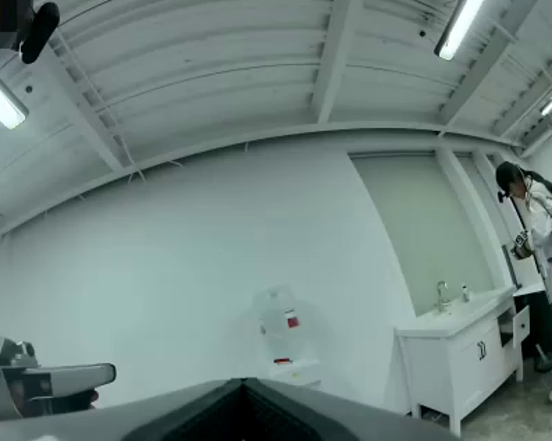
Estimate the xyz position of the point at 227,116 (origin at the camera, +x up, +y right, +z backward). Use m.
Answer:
(0.956, -0.409, -1.857)

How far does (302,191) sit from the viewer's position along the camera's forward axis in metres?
1.854

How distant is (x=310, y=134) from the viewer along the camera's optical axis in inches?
87.30

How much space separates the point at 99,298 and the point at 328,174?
2.258 meters

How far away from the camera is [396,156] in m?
2.491

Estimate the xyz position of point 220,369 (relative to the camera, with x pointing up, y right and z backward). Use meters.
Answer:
(-0.984, -0.355, -1.133)

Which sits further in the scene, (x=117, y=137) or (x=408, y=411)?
(x=117, y=137)

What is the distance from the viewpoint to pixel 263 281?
145.5cm

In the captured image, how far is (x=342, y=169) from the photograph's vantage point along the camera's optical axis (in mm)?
2035

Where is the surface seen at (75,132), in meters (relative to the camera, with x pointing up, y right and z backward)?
(0.838, -1.572, -1.280)

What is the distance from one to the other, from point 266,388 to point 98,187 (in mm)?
2483

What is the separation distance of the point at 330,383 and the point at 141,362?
138.2 centimetres

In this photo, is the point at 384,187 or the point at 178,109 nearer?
the point at 178,109

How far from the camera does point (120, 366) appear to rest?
1023 mm

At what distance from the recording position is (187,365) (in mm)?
1115

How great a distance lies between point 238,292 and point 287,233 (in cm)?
59.5

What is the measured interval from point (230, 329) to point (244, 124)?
174.5cm

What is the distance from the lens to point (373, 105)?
222.2 cm

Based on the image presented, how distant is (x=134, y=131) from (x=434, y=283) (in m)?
3.042

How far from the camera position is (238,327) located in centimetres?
128.4

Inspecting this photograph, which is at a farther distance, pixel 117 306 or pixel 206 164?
pixel 206 164
